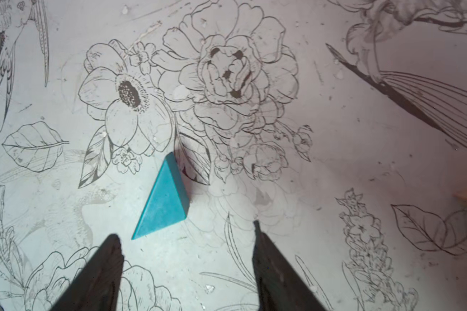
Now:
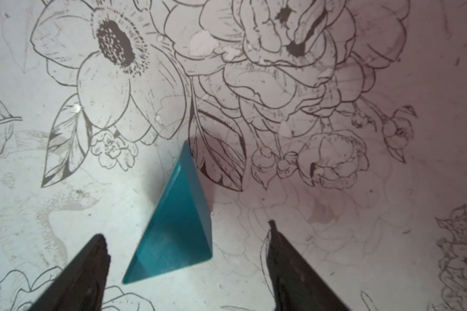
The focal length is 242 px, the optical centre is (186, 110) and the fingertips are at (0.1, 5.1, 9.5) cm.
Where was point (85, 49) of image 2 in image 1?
[111, 97]
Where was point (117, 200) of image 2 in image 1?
[128, 195]
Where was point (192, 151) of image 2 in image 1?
[176, 158]
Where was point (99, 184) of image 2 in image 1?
[116, 184]
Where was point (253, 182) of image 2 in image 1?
[216, 178]
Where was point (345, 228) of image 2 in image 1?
[278, 208]
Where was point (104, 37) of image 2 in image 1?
[122, 90]
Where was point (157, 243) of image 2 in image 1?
[152, 211]
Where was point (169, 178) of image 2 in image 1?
[159, 169]
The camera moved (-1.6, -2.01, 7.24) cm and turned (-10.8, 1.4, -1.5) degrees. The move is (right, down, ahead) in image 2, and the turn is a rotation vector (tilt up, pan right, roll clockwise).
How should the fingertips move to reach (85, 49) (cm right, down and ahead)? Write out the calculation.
Same point in image 1: (111, 97)
Lens distortion: small
With the camera's turn undone = (111, 97) rotated by (10.8, -1.4, 1.5) degrees = (103, 48)
Shift in x = 103 - 85 = 18 px
Pixels from centre = 103 - 186 = -83 px
Depth = (focal length * move right - pixels from centre * move ahead) / shift = (242 * (-1.6) - (-83) * 7.24) / 18 = (-387.2 - (-600.92)) / 18 = 213.72 / 18 = 11.9 cm
Right of the camera ≈ -5.0 cm
Down from the camera ≈ -2.8 cm
From the fingertips = (right, down, depth) - fingertips = (-5.0, -2.8, 11.9) - (0.1, 5.1, 9.5) = (-5.1, -7.9, 2.4) cm
Between the fingers? no
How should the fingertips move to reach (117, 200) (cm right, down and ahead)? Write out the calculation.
Same point in image 1: (128, 195)
Lens distortion: small
With the camera's turn undone = (128, 195) rotated by (10.8, -1.4, 1.5) degrees = (123, 145)
Shift in y = 145 - 200 = -55 px
Pixels from centre = 145 - 110 = 35 px
Depth = (focal length * move down - pixels from centre * move ahead) / shift = (242 * (-2.01) - 35 * 7.24) / (-55) = (-486.42 - 253.4) / (-55) = -739.82 / (-55) = 13.5 cm
Right of the camera ≈ -3.9 cm
Down from the camera ≈ 4.7 cm
From the fingertips = (right, down, depth) - fingertips = (-3.9, 4.7, 13.5) - (0.1, 5.1, 9.5) = (-4.0, -0.4, 4.0) cm
Between the fingers? no
